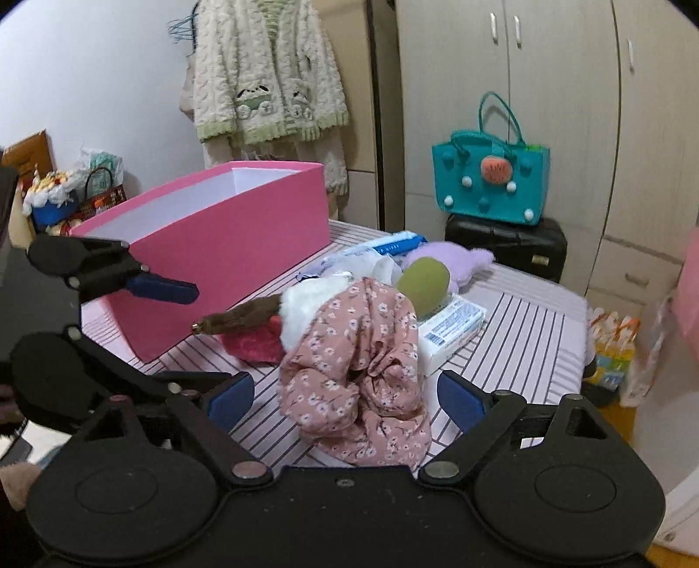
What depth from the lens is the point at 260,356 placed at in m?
0.239

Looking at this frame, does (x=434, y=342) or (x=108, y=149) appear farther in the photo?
(x=108, y=149)

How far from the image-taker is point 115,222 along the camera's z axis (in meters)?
0.341

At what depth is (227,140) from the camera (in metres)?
0.885

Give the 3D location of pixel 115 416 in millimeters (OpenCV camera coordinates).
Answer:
(-70, 35, 77)

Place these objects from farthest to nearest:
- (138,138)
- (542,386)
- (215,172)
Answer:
(138,138)
(215,172)
(542,386)

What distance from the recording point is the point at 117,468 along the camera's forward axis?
0.051 metres

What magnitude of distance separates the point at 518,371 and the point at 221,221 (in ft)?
0.931

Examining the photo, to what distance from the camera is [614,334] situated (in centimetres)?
77.8

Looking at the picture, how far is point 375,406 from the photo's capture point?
0.560 feet

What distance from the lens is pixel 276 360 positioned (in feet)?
0.809

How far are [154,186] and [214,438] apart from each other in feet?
5.070

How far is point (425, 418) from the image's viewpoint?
0.189m

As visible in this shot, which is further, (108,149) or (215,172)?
(108,149)

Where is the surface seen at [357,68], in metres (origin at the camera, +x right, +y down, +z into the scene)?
(0.046, -0.862, 0.973)

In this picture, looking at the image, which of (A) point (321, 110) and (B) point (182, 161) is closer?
(A) point (321, 110)

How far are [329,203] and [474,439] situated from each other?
1.227 m

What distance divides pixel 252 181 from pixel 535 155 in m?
0.637

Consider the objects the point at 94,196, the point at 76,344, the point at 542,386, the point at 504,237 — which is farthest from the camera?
the point at 94,196

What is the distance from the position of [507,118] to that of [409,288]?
2.713 ft

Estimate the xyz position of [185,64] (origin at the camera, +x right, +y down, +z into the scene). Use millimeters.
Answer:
(-734, -1097, 1065)

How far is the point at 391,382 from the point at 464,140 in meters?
0.752

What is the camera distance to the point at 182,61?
1046 millimetres
